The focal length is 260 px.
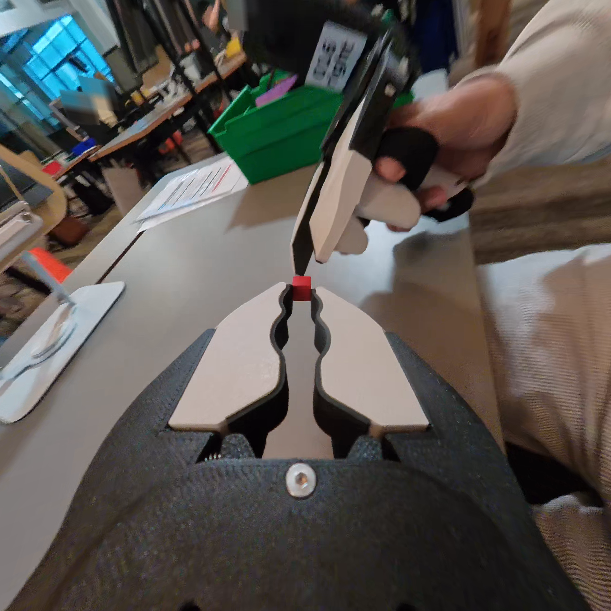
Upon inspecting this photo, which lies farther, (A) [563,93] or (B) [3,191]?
(B) [3,191]

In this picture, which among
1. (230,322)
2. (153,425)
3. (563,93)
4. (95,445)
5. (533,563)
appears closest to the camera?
(533,563)

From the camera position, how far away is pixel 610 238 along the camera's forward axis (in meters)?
0.89

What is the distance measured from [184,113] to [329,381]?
2864 millimetres

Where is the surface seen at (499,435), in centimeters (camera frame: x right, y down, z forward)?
(10.4, 6.9, 13.7)

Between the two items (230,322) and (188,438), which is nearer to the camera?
(188,438)

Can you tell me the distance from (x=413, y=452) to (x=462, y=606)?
0.02 meters

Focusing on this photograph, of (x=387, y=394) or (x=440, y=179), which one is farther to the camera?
(x=440, y=179)

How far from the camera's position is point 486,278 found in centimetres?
29.1

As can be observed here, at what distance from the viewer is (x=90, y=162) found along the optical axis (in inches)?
145.70

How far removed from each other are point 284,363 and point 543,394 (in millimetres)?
263

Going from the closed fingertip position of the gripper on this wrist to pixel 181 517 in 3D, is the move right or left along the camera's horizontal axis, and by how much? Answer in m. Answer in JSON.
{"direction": "left", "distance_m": 0.021}

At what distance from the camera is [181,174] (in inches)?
27.94

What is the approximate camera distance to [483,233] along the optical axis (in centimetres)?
110.1

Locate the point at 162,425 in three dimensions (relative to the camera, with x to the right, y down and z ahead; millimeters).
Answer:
(-35, 30, 64)

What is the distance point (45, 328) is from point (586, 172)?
1863mm

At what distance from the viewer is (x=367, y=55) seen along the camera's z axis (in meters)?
0.17

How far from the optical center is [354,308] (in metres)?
0.11

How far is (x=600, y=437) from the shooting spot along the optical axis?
194 millimetres

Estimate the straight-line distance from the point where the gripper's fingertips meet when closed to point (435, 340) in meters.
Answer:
0.10

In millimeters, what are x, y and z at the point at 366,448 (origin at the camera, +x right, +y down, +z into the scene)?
(14, 32, 58)

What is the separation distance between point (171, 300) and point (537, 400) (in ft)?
1.35

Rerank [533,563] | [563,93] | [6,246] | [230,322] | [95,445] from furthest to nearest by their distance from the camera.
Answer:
[6,246]
[95,445]
[563,93]
[230,322]
[533,563]

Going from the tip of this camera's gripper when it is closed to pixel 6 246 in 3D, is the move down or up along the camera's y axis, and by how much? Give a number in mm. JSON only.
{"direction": "up", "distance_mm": 57}

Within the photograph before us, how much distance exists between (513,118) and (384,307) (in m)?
0.15

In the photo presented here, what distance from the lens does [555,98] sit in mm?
167

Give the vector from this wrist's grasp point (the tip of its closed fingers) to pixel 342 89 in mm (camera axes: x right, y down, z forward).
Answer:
(30, -158, 55)
